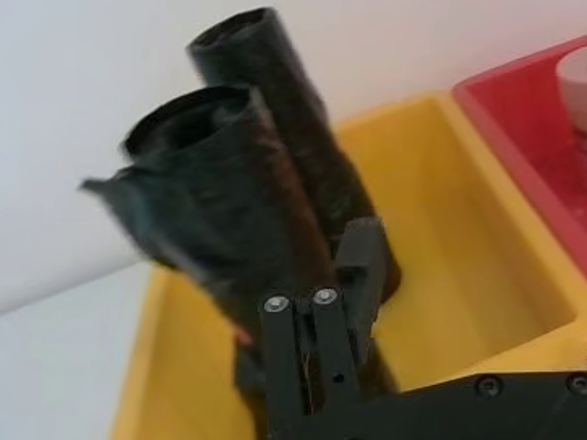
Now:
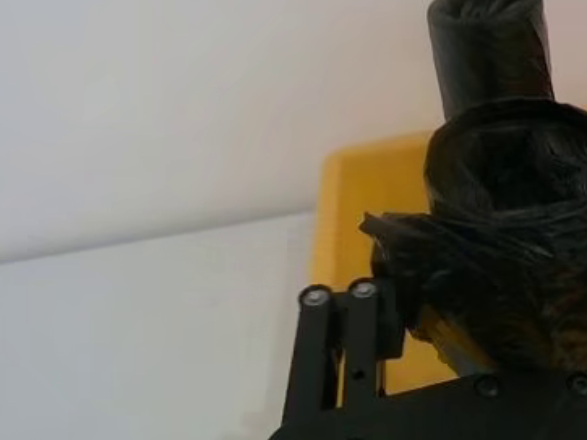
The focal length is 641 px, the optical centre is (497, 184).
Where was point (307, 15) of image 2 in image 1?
[129, 69]
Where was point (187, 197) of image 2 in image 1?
[59, 252]
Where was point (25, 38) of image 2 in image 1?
out of view
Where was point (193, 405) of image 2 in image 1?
[77, 418]
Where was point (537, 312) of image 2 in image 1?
[213, 216]
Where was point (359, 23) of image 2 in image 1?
[178, 68]
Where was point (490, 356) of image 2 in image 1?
[198, 257]
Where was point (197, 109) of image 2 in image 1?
[48, 170]
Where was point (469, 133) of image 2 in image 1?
[167, 112]
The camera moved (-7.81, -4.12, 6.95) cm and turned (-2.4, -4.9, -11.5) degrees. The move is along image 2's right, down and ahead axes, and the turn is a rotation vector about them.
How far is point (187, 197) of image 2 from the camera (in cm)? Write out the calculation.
Match in image 1: (59, 252)
Lens distortion: too large to triangulate
Depth by eye ≈ 43.5 cm
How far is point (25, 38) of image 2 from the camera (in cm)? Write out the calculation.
Match in image 1: out of view, so can't triangulate
Depth by eye ≈ 36.0 cm
